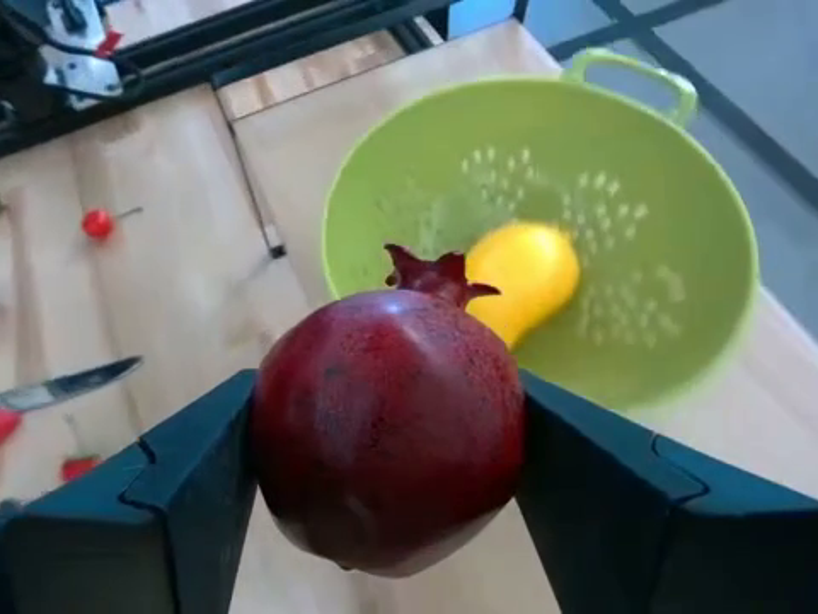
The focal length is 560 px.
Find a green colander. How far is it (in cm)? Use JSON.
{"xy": [535, 150], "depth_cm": 25.1}
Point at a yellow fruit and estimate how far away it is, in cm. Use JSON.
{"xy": [520, 258], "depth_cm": 23.7}
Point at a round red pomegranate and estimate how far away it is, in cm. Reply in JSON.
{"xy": [387, 410], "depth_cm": 7.8}
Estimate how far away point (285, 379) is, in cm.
8.6
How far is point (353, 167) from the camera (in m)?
0.224
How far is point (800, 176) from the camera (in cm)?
145.8
